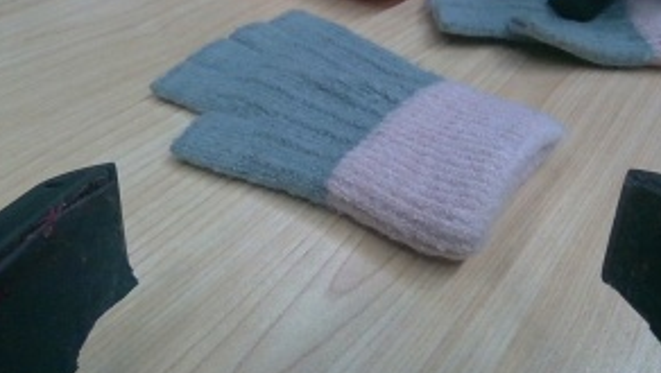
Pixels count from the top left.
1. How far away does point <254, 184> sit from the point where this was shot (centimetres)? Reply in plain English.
Looking through the camera, point <254, 184> is about 17.9 cm away.
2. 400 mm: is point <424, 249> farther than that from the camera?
No.
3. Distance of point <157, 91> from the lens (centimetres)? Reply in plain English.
Relative to the camera, point <157, 91> sits at a depth of 21.5 cm.
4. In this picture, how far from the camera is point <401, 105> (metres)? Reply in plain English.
From the viewpoint of this photo, point <401, 105> is 0.192 m away.
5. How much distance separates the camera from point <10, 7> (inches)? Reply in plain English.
From where the picture was taken, point <10, 7> is about 11.2 in away.
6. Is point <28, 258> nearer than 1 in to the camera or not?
No.
